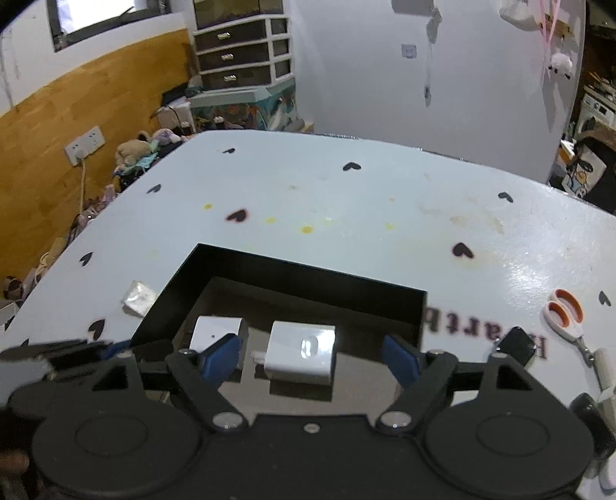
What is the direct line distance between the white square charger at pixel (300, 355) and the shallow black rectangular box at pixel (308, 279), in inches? approximately 2.4 in
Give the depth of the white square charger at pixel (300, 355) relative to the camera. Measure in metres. approximately 0.209 m
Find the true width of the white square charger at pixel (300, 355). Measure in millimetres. approximately 51 mm
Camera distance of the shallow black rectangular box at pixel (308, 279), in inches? approximately 8.9 in
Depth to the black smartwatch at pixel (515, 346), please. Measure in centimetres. approximately 20.9 cm
